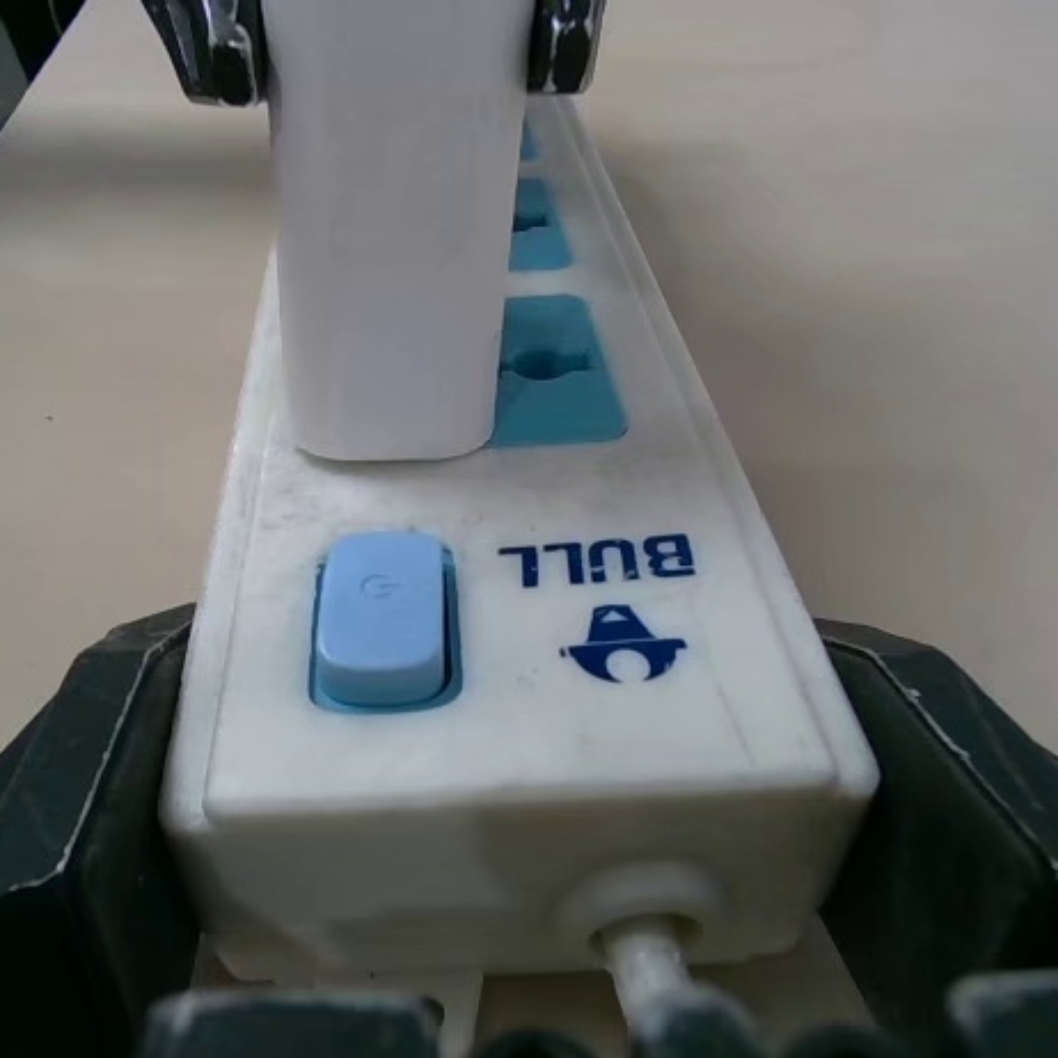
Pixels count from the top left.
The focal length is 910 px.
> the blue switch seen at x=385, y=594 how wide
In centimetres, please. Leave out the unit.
1.0
